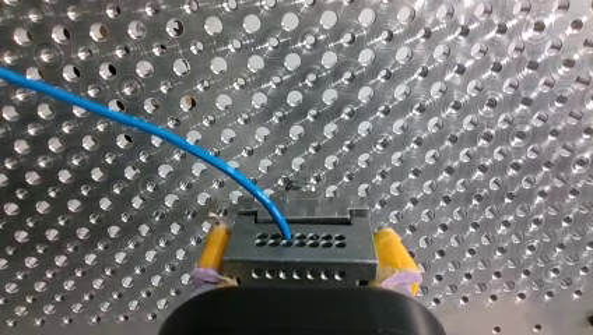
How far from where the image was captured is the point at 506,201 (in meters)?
0.271

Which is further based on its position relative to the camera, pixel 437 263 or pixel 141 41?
pixel 437 263

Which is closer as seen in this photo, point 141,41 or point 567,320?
point 141,41

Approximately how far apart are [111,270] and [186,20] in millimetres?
175

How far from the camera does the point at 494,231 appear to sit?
0.280 m

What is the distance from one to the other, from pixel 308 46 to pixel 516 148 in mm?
140

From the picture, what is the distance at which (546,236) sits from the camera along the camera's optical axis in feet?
0.925

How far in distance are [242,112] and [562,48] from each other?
18.0 centimetres

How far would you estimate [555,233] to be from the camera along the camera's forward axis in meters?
0.281

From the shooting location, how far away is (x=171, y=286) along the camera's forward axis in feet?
0.961

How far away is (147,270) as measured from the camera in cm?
28.6

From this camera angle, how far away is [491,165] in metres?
0.260

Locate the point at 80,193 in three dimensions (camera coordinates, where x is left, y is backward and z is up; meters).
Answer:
(0.135, -0.261, -0.009)

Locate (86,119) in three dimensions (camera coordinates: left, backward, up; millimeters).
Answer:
(121, -241, 34)

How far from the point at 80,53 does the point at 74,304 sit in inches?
6.99

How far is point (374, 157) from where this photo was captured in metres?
0.256

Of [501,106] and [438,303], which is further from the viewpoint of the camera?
[438,303]

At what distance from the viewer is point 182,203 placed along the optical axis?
0.875 ft

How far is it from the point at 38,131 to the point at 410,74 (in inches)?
8.47

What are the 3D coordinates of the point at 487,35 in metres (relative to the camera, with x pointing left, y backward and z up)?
(-0.101, -0.227, 0.077)

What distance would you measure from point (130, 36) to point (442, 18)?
16.5 centimetres
